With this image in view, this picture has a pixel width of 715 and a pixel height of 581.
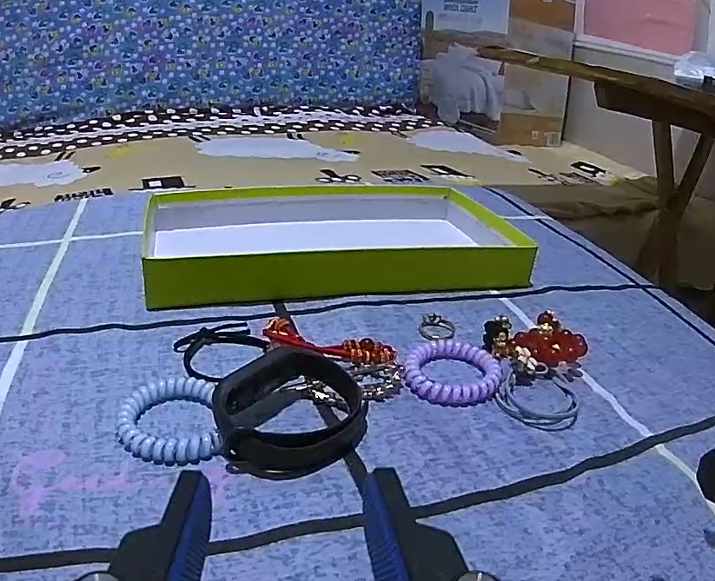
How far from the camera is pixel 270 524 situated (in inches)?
6.83

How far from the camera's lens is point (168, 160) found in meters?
0.98

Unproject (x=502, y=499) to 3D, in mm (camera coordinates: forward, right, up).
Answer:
(198, 60, -82)

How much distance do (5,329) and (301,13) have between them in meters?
1.46

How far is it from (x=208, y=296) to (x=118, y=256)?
0.12m

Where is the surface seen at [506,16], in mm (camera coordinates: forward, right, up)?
(1274, 418, 739)

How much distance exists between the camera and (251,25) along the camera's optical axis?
1409 millimetres

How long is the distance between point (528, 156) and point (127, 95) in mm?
1102

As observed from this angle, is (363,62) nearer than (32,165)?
No

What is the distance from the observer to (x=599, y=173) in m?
1.21

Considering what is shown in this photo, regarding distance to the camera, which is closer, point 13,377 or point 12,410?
point 12,410

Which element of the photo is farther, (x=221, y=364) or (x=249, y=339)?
(x=249, y=339)

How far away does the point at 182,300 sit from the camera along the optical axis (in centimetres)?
31.6

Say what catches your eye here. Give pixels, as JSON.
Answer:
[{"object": "black band", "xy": [288, 414]}, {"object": "red cord charm", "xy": [345, 349]}, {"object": "pale blue coil bracelet", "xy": [167, 423]}]

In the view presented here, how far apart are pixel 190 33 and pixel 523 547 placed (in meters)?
1.53

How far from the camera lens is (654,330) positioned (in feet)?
1.16

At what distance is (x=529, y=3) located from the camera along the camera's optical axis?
1278mm

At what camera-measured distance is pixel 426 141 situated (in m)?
1.36
